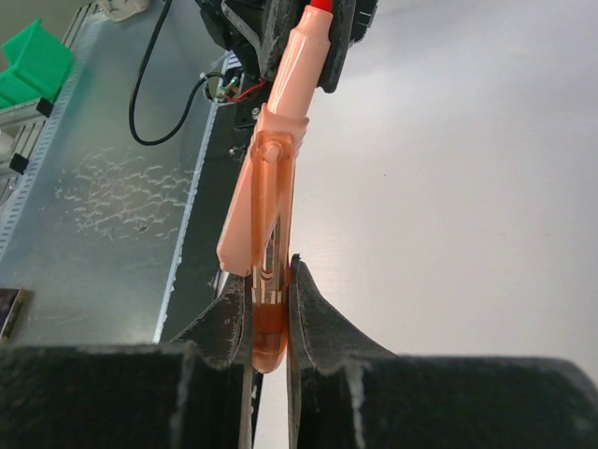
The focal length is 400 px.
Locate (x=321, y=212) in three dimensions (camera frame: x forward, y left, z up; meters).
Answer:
(0.410, -0.022, 0.012)

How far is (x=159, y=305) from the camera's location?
431mm

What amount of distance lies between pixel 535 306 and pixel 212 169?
1.175ft

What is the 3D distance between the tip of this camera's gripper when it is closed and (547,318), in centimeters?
24.9

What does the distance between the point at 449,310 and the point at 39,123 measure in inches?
29.71

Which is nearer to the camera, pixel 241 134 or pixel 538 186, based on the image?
pixel 538 186

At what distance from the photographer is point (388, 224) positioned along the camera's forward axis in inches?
14.86

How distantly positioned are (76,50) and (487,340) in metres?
0.871

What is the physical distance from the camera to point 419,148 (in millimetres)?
401

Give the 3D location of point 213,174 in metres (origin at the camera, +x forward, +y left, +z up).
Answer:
(0.484, 0.104, 0.061)

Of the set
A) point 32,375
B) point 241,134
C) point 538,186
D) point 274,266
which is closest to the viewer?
point 32,375

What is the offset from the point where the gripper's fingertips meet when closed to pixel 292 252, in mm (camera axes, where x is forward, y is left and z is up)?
(254, -3, -11)

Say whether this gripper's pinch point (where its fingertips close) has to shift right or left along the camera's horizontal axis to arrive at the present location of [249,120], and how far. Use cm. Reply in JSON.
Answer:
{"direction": "left", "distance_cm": 5.1}

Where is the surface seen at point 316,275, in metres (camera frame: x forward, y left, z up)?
(0.382, -0.016, -0.048)

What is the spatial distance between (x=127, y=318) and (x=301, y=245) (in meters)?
0.216

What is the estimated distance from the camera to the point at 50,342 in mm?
470

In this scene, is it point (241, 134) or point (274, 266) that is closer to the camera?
point (274, 266)

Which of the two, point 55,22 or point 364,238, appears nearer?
point 364,238

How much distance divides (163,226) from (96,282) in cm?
10.9

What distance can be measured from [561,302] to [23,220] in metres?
0.692

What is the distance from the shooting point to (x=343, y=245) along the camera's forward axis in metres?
0.386

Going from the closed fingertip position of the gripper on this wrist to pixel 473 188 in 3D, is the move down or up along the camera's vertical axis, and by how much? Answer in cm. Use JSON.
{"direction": "up", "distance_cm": 4.9}

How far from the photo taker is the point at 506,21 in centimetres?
42.7

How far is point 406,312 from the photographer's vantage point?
338 millimetres

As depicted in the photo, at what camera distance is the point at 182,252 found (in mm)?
451

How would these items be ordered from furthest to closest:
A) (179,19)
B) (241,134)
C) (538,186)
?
(179,19) > (241,134) > (538,186)

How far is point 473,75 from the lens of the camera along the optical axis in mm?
414
